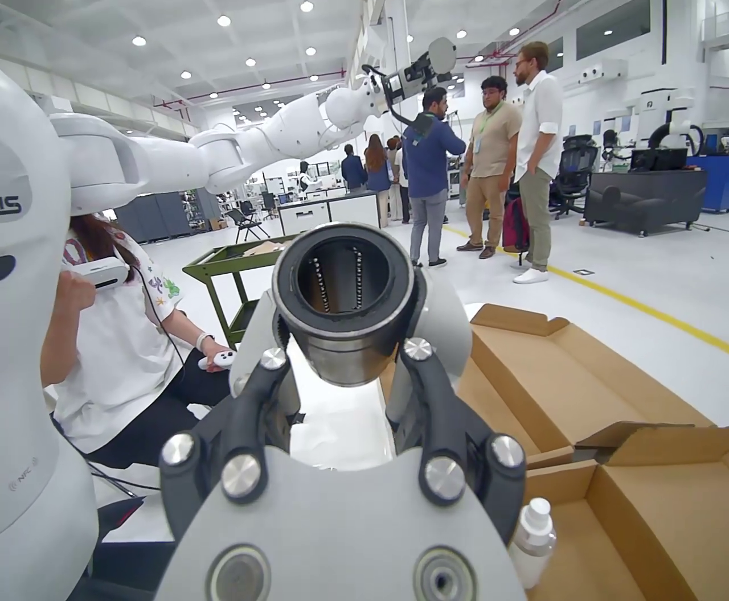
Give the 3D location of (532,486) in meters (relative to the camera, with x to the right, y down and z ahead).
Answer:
(0.205, 0.225, 0.293)

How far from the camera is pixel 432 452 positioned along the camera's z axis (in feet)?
0.20

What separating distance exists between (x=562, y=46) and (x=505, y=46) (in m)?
1.12

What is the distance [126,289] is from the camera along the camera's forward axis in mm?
719

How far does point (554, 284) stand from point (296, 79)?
6.64 m

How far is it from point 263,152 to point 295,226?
1.27 meters

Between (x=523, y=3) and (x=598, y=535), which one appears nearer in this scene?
(x=598, y=535)

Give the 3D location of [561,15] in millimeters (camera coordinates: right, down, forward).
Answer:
(3382, -4444, 3853)

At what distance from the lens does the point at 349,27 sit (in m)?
4.31

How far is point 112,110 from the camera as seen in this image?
15.573 ft

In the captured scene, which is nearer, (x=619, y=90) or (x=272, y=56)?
(x=619, y=90)

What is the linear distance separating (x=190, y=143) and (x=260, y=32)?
5356mm

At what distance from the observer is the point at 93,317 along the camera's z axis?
64.4 cm

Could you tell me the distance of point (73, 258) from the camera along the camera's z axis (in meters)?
0.61

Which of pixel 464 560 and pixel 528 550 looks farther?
pixel 528 550

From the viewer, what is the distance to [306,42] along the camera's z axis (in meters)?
4.59

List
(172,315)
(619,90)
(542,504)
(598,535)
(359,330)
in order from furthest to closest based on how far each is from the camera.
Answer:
(619,90), (172,315), (598,535), (542,504), (359,330)

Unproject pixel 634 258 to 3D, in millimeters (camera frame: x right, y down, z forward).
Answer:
(2266, -250, 2027)

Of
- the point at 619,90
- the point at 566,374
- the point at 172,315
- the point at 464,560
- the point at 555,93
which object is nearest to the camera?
the point at 464,560

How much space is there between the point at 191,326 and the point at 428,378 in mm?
926

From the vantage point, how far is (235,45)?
14.138 ft

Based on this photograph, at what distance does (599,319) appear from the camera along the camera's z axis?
1458 millimetres

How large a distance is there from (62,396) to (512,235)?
303.8 cm
